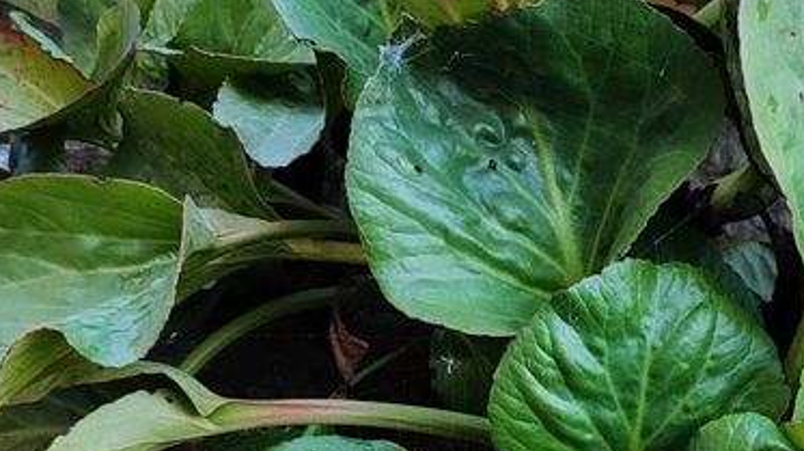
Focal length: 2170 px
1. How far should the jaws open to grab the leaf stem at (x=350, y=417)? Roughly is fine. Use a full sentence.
The real-world width of the leaf stem at (x=350, y=417) is close to 1 centimetre.
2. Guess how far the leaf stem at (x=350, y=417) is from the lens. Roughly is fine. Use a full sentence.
The camera's distance to the leaf stem at (x=350, y=417) comes out to 91 centimetres.
